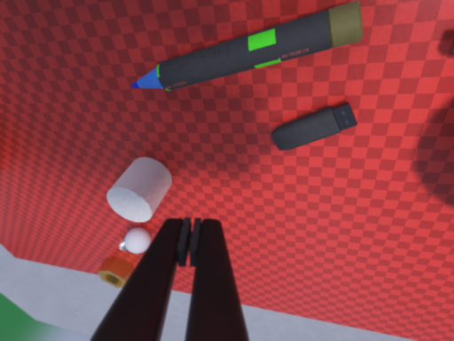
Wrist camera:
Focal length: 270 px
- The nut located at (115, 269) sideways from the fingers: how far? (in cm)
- 12.9 centimeters to the left.
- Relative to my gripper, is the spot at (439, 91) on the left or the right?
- Right.
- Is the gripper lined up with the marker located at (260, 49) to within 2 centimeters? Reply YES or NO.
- NO.
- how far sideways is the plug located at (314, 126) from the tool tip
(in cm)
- 5.9 centimeters to the right.
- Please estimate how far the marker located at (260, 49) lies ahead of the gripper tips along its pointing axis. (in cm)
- 7.5 centimeters.
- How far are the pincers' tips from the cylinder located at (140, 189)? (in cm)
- 12.3 centimeters.
